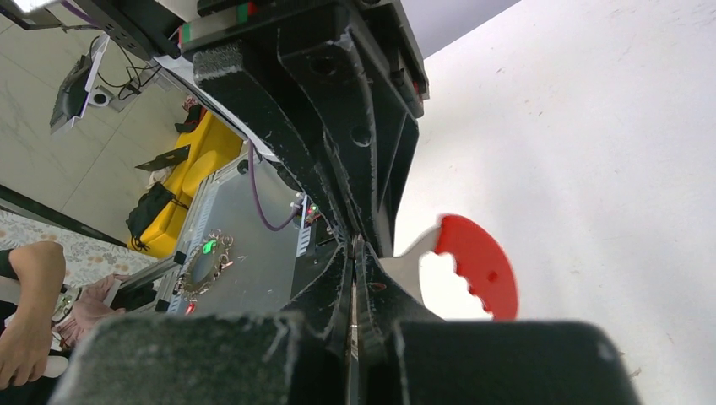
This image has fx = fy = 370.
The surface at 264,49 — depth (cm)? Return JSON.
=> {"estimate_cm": 11.4}
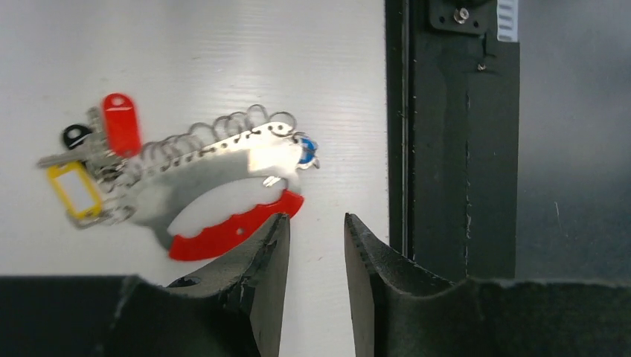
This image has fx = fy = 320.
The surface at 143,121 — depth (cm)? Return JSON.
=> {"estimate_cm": 25.0}
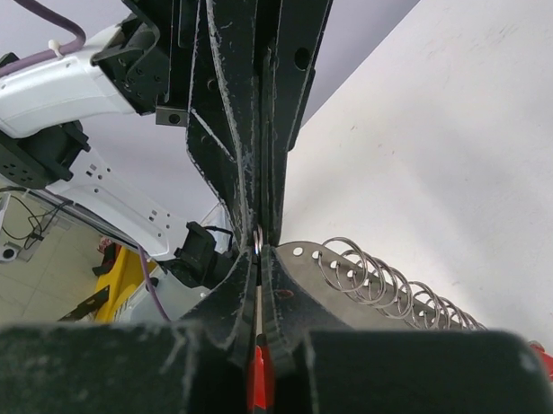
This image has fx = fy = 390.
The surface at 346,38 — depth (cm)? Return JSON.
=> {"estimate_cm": 75.8}
